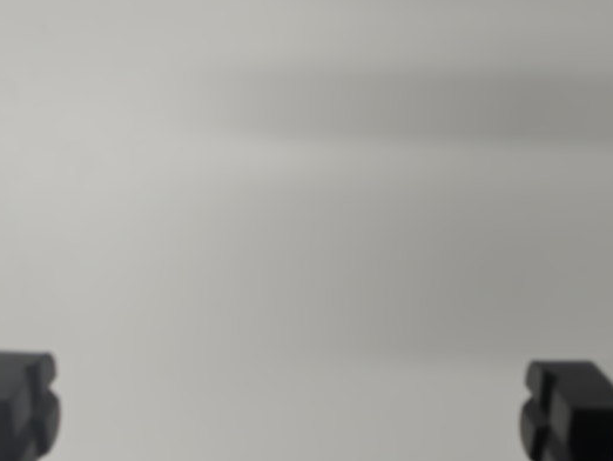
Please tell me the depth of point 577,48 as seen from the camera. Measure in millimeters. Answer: 394mm
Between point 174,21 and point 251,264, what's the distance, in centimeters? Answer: 16.9cm
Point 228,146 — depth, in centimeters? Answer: 39.9cm
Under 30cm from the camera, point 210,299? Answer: nope
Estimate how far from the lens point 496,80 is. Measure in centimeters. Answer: 39.7cm
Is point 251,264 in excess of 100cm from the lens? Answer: nope
